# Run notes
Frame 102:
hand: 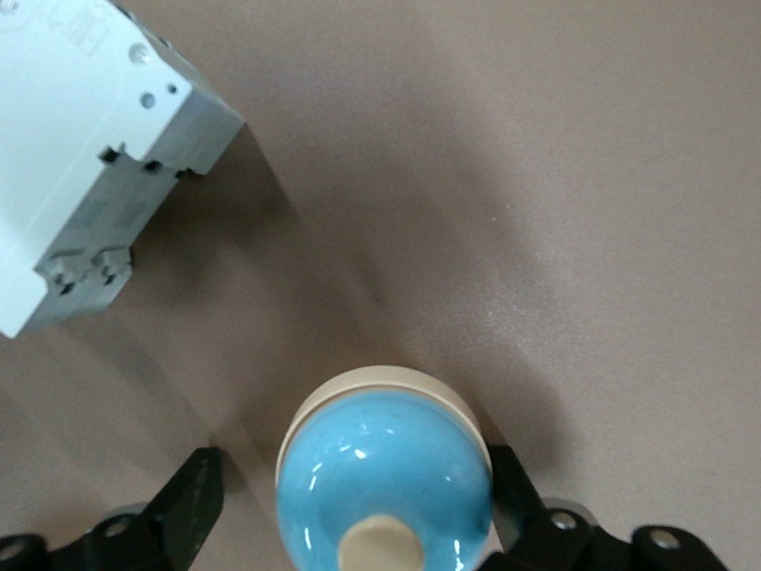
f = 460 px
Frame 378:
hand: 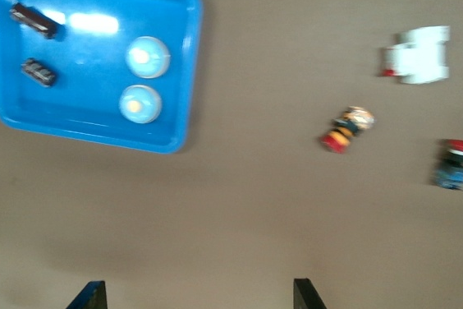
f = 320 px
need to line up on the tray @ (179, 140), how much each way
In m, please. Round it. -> left by 0.06 m; up by 0.06 m
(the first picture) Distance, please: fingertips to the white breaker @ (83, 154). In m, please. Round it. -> 0.12 m
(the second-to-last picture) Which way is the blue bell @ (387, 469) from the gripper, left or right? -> right
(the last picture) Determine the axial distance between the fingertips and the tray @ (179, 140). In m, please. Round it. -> 0.38 m
